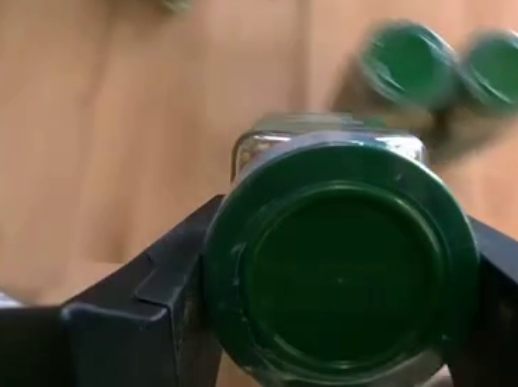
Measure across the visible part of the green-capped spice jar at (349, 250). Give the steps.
Physical span: about 4.3 cm
Endpoints: (207, 250), (476, 250)
Span in pixels = 476 - 207 = 269 px
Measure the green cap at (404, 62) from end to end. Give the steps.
Physical span: about 4.5 cm
Endpoints: (361, 57), (454, 69)
Span in pixels = sqrt((454 - 361)^2 + (69 - 57)^2) = 94 px
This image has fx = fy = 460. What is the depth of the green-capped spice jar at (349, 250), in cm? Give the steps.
Depth = focal length * physical span / span in pixels = 460 * 4.3 / 269 = 7.4 cm
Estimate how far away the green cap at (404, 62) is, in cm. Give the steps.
Depth = focal length * physical span / span in pixels = 460 * 4.5 / 94 = 22.0 cm
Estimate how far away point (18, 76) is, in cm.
35.4
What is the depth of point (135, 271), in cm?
6.8
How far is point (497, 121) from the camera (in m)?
0.219
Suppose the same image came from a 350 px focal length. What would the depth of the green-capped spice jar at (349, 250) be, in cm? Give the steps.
Depth = focal length * physical span / span in pixels = 350 * 4.3 / 269 = 5.6 cm
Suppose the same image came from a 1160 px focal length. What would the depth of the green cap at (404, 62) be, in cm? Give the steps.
Depth = focal length * physical span / span in pixels = 1160 * 4.5 / 94 = 55.5 cm
